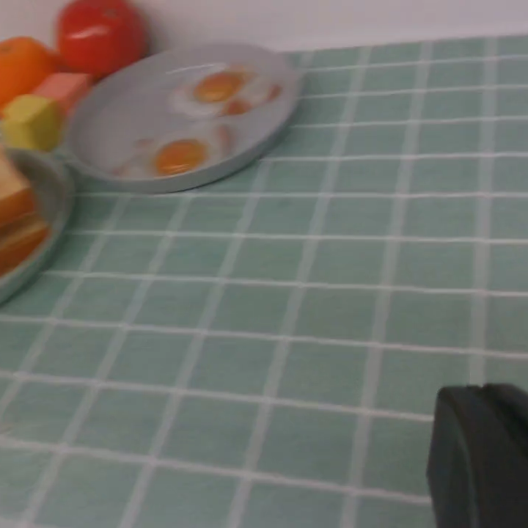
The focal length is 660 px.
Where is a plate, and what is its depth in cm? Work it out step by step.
Position in the image: (124, 114)
Endpoints: (67, 150), (300, 86)
Size in the image = √((300 - 67)² + (150 - 86)²) = 242 px
Actual size ≈ 18.5 cm
Distance = focal length · actual size / size in the image = 660 · 18.5 / 242 = 50.5 cm
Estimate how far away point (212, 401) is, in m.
0.34
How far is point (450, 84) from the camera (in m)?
0.50
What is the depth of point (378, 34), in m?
0.56
